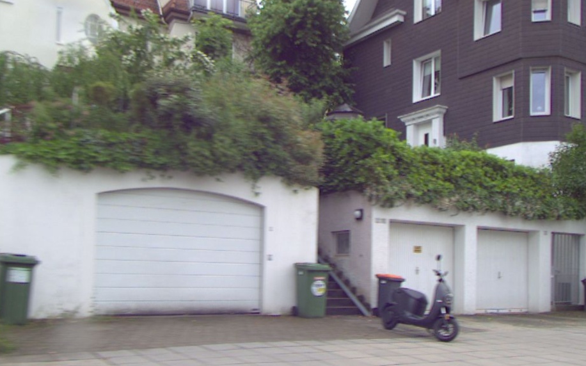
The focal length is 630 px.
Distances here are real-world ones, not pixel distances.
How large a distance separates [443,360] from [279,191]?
19.1 feet

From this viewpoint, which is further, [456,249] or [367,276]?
[456,249]

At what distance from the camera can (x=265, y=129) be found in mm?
12507

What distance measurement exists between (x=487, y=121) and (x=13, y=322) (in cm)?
1830

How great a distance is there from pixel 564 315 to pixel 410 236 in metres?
3.99

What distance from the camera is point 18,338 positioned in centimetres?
794

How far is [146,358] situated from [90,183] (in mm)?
4623

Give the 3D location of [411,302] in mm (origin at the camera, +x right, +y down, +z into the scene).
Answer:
(2065, 2026, 11044)

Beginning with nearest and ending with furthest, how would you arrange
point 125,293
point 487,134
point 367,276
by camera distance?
point 125,293 < point 367,276 < point 487,134

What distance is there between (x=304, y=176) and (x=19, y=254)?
19.7ft

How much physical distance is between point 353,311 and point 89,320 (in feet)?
18.6

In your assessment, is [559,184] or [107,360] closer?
[107,360]

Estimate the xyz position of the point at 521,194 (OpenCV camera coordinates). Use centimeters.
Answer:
(601, 32, 1702)

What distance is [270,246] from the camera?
1283 centimetres

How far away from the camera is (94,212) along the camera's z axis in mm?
11074

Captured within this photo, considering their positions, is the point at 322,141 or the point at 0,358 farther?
the point at 322,141

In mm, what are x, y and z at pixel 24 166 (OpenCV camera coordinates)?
(-4473, -259, 10350)

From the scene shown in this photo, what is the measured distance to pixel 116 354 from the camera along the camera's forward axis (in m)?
7.38

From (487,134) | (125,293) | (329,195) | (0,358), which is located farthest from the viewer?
(487,134)

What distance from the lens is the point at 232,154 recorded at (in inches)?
466

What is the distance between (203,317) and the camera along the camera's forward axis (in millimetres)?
11287

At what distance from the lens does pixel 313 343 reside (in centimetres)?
885

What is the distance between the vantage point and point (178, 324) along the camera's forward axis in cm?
1016
